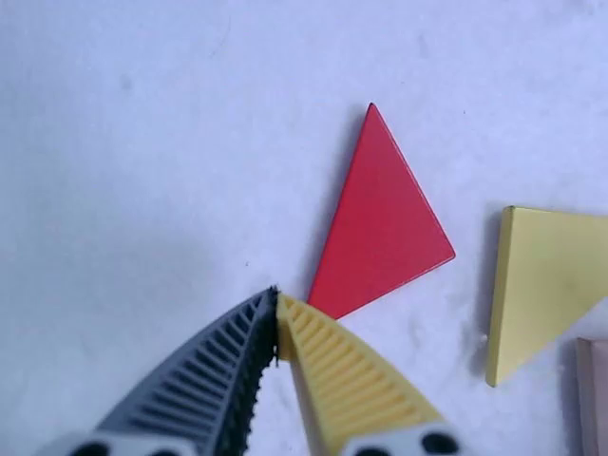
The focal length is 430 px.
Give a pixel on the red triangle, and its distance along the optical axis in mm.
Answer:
[380, 228], 157 mm

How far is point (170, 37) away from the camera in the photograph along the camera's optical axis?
0.169 meters

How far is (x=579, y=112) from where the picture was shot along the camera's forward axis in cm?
16.9

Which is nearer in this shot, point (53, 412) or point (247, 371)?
point (247, 371)

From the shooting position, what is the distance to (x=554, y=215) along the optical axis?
15.7 cm

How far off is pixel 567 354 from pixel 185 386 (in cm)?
14.6

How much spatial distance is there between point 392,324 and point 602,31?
14.5 cm

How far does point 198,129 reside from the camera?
166mm

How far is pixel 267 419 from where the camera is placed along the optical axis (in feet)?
0.525

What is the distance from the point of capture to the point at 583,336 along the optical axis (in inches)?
6.46

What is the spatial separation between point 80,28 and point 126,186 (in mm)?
65

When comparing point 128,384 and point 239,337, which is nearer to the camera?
point 239,337

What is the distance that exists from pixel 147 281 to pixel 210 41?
0.316 feet

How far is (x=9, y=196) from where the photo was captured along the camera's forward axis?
16.4cm

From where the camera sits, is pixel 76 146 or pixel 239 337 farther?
pixel 76 146

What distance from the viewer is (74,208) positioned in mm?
164

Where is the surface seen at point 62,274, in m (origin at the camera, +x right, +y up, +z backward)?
(-0.091, -0.017, -0.163)

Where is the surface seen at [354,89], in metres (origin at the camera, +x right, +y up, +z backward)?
(0.020, 0.055, -0.168)
